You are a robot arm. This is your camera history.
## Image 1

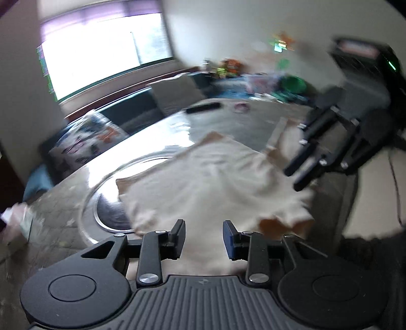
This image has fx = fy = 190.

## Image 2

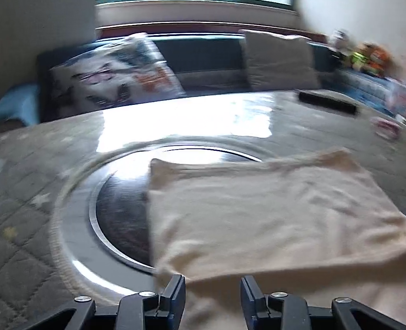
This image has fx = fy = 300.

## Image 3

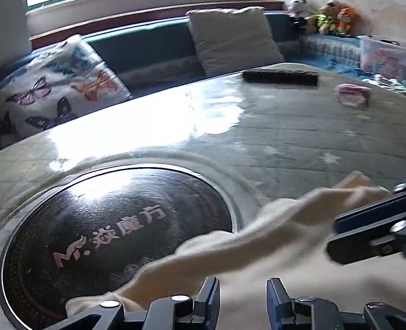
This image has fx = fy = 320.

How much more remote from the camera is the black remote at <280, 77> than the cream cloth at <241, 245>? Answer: 42.4 cm
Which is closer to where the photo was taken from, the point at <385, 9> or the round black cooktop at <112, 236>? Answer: the round black cooktop at <112, 236>
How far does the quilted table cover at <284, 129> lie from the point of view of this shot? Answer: 43.3 cm
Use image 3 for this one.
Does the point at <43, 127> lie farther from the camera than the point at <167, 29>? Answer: no
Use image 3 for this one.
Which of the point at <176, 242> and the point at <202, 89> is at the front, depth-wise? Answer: the point at <176, 242>
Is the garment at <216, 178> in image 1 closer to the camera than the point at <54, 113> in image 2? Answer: yes
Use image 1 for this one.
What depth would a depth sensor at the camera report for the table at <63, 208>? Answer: 37.1 cm
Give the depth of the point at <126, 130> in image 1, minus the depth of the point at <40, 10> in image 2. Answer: 37.2 cm
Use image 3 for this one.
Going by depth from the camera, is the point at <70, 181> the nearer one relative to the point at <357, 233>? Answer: no
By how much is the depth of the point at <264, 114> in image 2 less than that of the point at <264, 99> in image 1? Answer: 106.0 cm
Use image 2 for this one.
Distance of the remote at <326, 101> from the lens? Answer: 66.8 cm
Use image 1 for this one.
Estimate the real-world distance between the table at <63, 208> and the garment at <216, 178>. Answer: 37.7 cm
